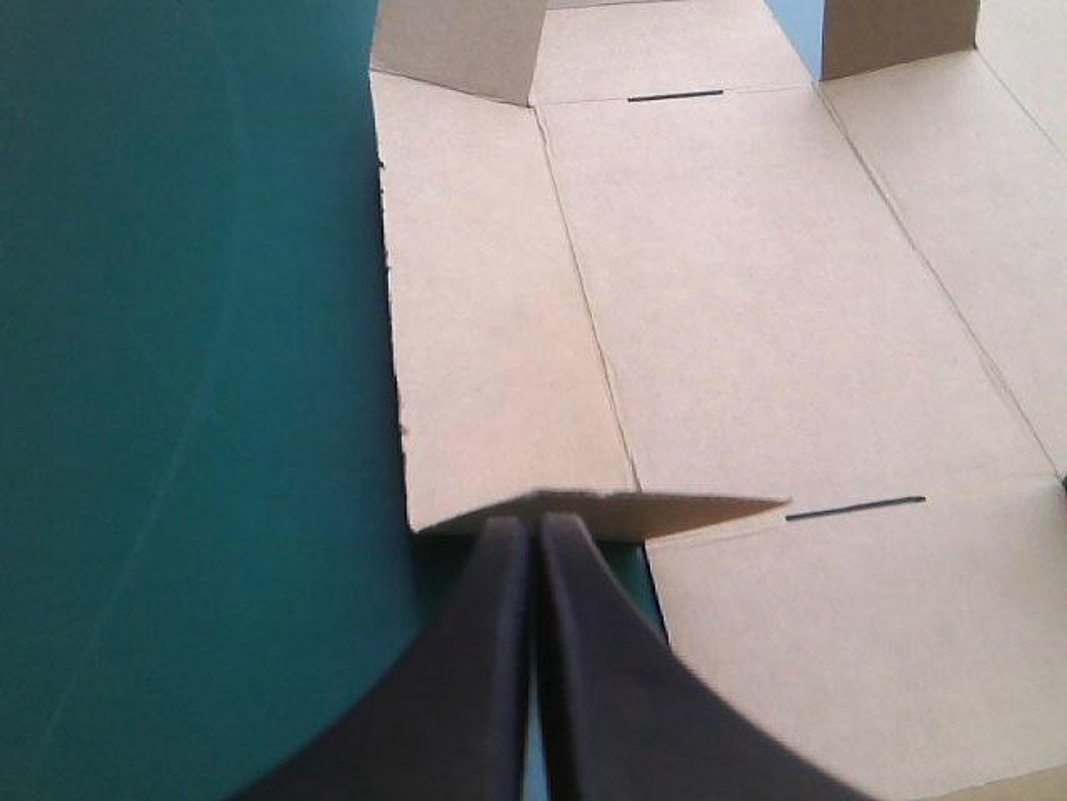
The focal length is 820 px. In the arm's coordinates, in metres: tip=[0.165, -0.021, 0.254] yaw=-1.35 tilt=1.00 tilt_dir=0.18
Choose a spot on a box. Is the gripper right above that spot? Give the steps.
Box: at (752, 284)
Spot straight below the gripper: (510, 799)
Gap right in the picture ≈ 0.124 m
Gap up in the picture ≈ 0.224 m
Picture right, in the arm's axes = (cos(yaw), sin(yaw)) = (cos(-1.35), sin(-1.35)) = (0.219, -0.976)
Picture up, in the arm's axes = (-sin(yaw), cos(yaw)) = (0.976, 0.219)
Move = gap right * picture right + gap up * picture up = 0.124 * (0.219, -0.976) + 0.224 * (0.976, 0.219) = (0.246, -0.072) m
Goal = tip + move = (0.165, -0.021) + (0.246, -0.072) = (0.411, -0.093) m
Length of the move = sqrt(0.246^2 + (-0.072)^2) = 0.256 m
Lined up (within 0.02 m)? 0.256 >= 0.02, so no
